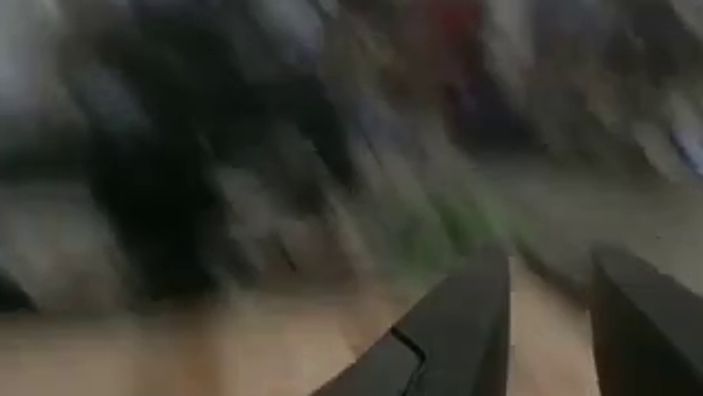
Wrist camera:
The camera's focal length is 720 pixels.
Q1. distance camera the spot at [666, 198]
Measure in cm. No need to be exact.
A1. 310

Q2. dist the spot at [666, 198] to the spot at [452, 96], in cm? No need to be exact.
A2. 110

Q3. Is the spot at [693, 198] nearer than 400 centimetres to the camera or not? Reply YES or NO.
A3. YES

